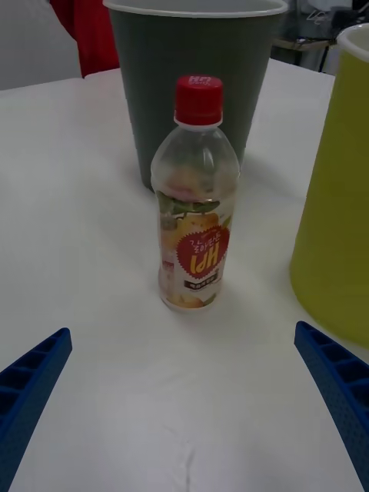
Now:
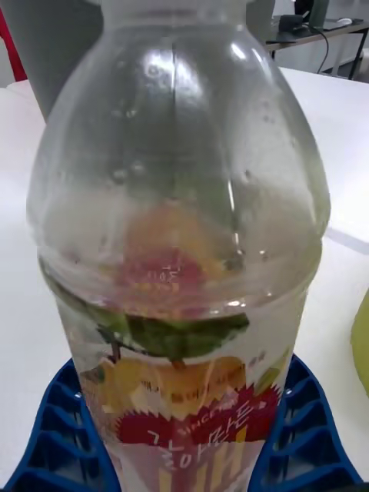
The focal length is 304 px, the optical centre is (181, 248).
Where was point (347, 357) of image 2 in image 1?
[288, 266]
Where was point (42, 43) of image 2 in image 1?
[140, 80]
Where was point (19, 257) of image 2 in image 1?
[104, 197]
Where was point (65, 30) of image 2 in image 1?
[153, 76]
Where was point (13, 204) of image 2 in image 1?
[98, 166]
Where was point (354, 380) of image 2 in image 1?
[287, 276]
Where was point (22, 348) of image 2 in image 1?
[109, 241]
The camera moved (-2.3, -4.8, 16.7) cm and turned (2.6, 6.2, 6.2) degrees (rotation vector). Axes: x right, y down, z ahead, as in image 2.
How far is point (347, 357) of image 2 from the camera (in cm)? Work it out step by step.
Same point in image 1: (288, 266)
Lens distortion: small
With the camera's turn undone = (288, 266) rotated by (-2.6, -6.2, -6.2) degrees = (255, 269)
Parallax in x = 255 - 347 = -92 px
Pixels from centre = 255 - 181 = 74 px
Depth = (focal length * move right - pixels from centre * move ahead) / parallax = (304 * (-2.3) - 74 * 16.7) / (-92) = (-699.2 - 1235.8) / (-92) = -1935 / (-92) = 21.0 cm
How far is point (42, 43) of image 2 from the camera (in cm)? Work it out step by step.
Same point in image 1: (140, 80)
Lens distortion: too large to triangulate
Estimated depth: about 16.9 cm
